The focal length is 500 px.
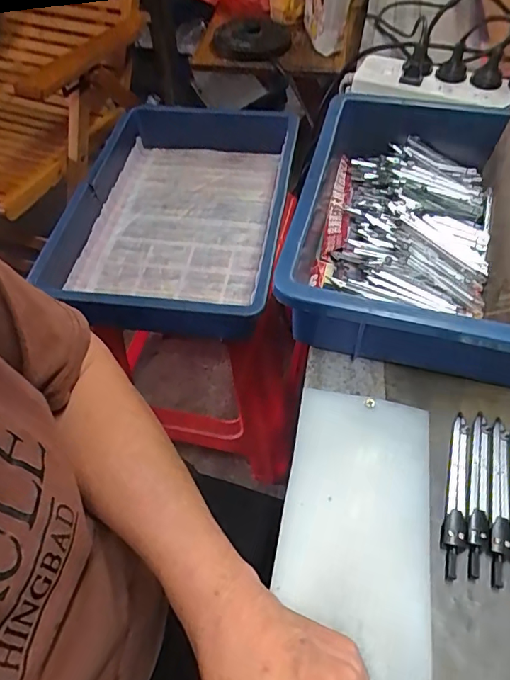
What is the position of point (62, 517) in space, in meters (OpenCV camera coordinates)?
(-0.097, 0.090, 0.251)

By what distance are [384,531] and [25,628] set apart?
0.206 meters

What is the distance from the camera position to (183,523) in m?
0.279

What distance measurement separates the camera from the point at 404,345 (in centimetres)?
35.3

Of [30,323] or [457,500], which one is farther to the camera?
[457,500]

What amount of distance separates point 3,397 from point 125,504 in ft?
0.314

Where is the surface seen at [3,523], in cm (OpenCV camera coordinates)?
(-11.1, 8.1, 21.9)

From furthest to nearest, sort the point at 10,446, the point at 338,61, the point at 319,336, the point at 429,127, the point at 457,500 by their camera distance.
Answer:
the point at 338,61
the point at 429,127
the point at 319,336
the point at 457,500
the point at 10,446

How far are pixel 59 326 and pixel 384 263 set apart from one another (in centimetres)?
27.0

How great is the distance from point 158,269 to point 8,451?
46.1 centimetres

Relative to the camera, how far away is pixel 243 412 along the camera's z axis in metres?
0.843

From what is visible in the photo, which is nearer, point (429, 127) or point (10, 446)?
point (10, 446)

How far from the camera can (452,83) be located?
0.539m

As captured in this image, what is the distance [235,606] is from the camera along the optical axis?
10.03 inches

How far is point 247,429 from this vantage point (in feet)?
2.838

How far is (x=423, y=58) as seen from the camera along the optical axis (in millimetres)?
512

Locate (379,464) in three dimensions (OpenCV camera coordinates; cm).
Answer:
(8.5, 8.5, 33.7)

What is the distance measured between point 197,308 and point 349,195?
0.202 meters

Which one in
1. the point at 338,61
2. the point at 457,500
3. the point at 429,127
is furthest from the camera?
the point at 338,61

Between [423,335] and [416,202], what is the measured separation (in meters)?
0.161

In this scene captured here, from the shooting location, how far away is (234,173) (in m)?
0.781

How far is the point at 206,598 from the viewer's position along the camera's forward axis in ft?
0.837

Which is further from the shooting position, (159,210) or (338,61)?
(338,61)
